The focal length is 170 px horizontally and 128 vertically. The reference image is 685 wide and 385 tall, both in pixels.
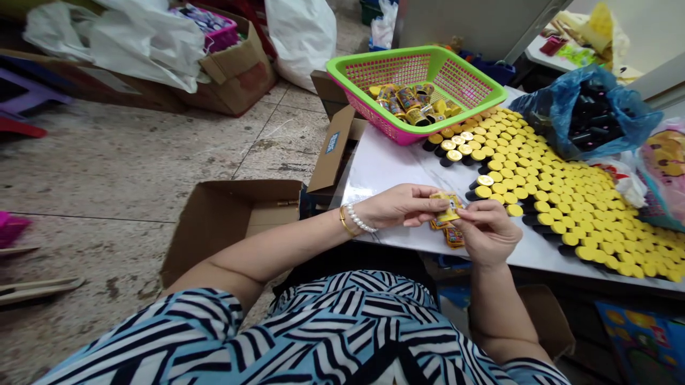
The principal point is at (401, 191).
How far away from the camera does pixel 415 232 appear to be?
0.313 meters

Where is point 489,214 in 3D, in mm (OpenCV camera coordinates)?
(107, 38, 211)

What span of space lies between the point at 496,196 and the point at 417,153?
0.200m

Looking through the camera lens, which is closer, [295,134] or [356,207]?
[356,207]

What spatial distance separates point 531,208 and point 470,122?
0.977 feet

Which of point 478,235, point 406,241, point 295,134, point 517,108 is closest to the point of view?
point 478,235

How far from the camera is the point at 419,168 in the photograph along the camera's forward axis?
36.9 cm

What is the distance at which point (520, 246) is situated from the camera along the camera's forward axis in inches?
14.22

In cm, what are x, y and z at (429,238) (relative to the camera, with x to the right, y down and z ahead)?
(5.1, 11.3, 31.1)

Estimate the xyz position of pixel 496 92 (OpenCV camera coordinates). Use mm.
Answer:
(224, -306, 409)

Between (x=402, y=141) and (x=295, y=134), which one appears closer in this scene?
(x=402, y=141)

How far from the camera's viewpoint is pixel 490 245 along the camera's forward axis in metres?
0.222

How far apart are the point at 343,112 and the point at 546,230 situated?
33.75 inches

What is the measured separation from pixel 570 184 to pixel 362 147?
0.494 meters

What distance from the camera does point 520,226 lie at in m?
0.380

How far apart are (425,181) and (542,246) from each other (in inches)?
12.23

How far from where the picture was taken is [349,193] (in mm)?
314

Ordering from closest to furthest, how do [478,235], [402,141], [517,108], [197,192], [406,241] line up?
1. [478,235]
2. [406,241]
3. [402,141]
4. [517,108]
5. [197,192]

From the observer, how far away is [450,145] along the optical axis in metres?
0.362

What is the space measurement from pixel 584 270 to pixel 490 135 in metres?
0.442

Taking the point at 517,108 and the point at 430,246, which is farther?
the point at 517,108

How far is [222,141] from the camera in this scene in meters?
1.029

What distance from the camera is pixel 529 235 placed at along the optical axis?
37.6 centimetres
